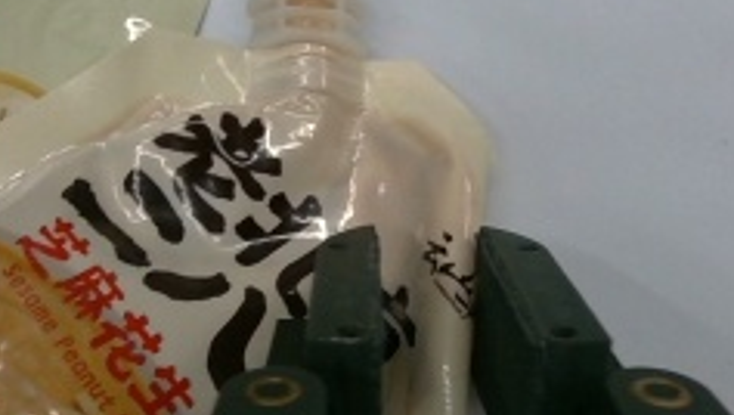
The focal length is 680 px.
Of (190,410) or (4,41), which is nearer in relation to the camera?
(190,410)

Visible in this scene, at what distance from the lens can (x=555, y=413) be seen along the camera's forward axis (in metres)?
0.070

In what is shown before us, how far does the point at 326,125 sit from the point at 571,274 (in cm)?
5.1

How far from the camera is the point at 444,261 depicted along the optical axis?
3.64 inches

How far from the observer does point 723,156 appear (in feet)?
0.417

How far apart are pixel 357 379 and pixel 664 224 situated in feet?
0.249

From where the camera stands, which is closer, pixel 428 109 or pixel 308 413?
pixel 308 413

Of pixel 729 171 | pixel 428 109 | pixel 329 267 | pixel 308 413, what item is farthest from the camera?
pixel 729 171

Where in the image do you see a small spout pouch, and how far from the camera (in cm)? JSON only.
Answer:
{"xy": [97, 336], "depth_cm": 8.1}

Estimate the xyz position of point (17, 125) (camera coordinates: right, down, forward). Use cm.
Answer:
(-5.7, -1.3, 10.9)

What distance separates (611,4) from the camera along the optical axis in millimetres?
144

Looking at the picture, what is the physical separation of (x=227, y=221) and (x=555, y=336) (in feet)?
0.152

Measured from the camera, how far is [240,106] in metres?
0.100

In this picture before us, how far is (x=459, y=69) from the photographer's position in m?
0.136

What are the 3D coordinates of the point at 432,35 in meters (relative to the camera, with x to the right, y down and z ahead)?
(0.013, -0.035, 0.140)

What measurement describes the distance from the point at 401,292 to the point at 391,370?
0.011m

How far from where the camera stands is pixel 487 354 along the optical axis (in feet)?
0.279

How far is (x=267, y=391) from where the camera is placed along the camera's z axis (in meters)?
0.067
